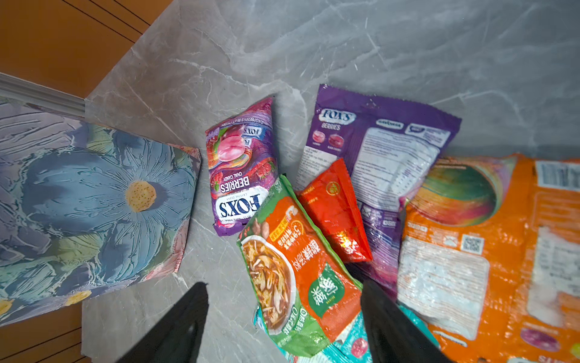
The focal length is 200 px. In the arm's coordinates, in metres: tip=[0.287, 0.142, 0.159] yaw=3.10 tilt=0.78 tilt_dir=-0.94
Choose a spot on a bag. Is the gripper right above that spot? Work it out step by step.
Bag: pixel (242, 164)
Where the gripper would land: (338, 249)
Error right in the picture ~ -0.125 m
Error up in the picture ~ 0.083 m
Picture right, in the arm's axes = (cos(yaw), sin(yaw)) = (cos(3.10), sin(3.10)) = (-0.999, 0.042)
Picture up, in the arm's axes = (-sin(yaw), cos(yaw)) = (-0.042, -0.999)
Move = error right * picture right + error up * picture up = -0.125 * (-0.999, 0.042) + 0.083 * (-0.042, -0.999) = (0.121, -0.088) m
New position = tip + move = (0.287, 0.142) + (0.121, -0.088) = (0.408, 0.054) m
Length of the move = sqrt(0.121**2 + (-0.088)**2) = 0.150 m
Lined up (within 0.02 m)? 0.150 >= 0.02, so no
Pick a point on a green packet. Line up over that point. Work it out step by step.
Green packet: pixel (307, 290)
Where the gripper would land: (338, 249)
Error right in the picture ~ -0.031 m
Error up in the picture ~ -0.038 m
Picture right, in the arm's axes = (cos(yaw), sin(yaw)) = (cos(3.10), sin(3.10)) = (-0.999, 0.042)
Picture up, in the arm's axes = (-sin(yaw), cos(yaw)) = (-0.042, -0.999)
Move = error right * picture right + error up * picture up = -0.031 * (-0.999, 0.042) + (-0.038) * (-0.042, -0.999) = (0.033, 0.037) m
New position = tip + move = (0.287, 0.142) + (0.033, 0.037) = (0.320, 0.179) m
Length of the move = sqrt(0.033**2 + 0.037**2) = 0.050 m
Lined up to begin with (within 0.02 m)? 0.050 >= 0.02, so no
